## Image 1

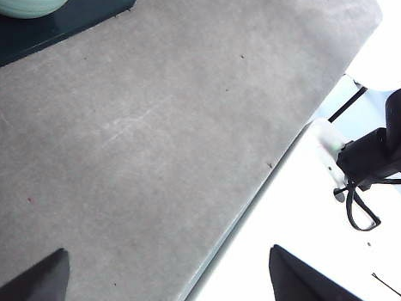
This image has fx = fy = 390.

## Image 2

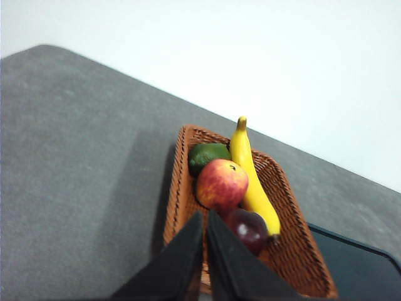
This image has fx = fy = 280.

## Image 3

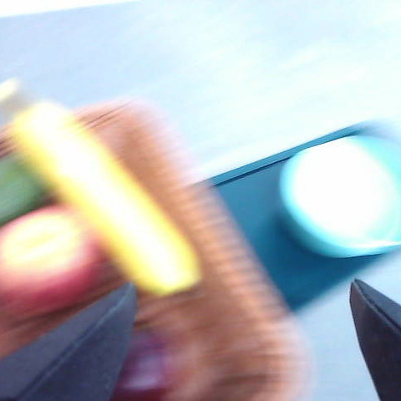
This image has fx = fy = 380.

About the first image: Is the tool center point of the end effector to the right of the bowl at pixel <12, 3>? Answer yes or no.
Yes
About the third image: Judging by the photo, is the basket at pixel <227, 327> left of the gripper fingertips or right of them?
Left
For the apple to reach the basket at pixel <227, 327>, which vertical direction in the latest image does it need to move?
Down
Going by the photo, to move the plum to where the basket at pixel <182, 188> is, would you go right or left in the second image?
Left
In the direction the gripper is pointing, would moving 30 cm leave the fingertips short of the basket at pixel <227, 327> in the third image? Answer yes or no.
No
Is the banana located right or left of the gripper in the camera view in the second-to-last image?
Right
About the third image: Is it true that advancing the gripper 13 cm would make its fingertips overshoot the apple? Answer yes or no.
Yes
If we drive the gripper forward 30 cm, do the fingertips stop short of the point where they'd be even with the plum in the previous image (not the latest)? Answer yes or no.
No
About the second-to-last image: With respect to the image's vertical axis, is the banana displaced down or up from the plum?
Up
